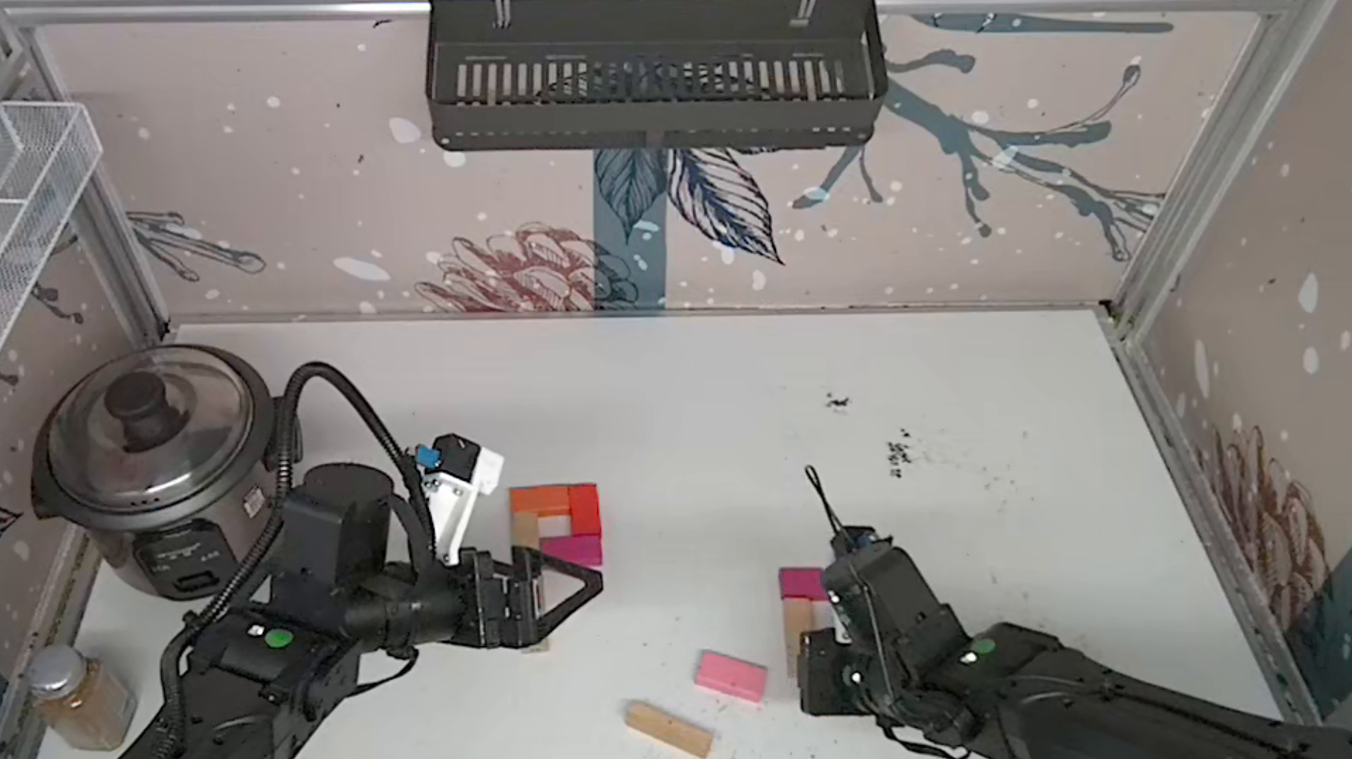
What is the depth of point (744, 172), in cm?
114.6
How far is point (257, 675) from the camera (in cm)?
58.1
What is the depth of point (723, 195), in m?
1.171
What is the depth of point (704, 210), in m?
1.183
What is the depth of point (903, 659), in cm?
68.7
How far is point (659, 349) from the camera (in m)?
1.265
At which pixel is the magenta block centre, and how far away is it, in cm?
(587, 552), 101.5 cm
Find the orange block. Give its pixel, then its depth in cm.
(541, 501), 105.8 cm
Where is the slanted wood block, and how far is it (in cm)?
(648, 721), 90.7 cm
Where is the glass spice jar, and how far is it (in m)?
(81, 700), 0.844 m
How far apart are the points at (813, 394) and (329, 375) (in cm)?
63.8
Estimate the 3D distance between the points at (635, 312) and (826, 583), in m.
0.616
